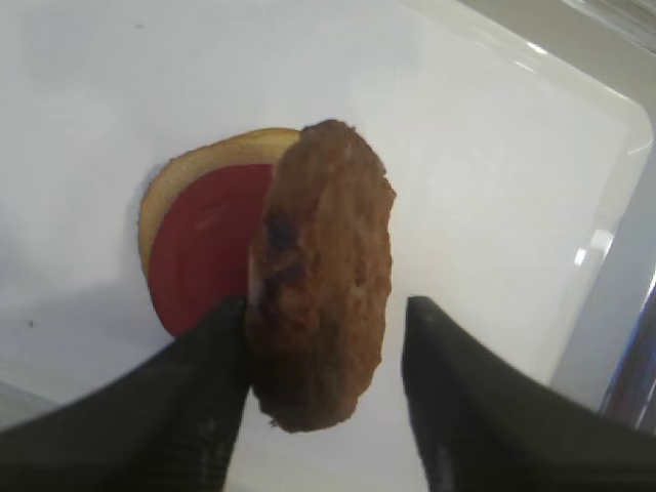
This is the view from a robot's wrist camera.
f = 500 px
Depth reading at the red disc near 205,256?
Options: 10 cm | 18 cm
18 cm
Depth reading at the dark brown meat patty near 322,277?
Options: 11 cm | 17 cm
11 cm
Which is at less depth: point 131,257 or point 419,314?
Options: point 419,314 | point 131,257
point 419,314
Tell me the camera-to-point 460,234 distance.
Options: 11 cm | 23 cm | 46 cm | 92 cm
23 cm
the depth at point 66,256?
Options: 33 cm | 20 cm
20 cm
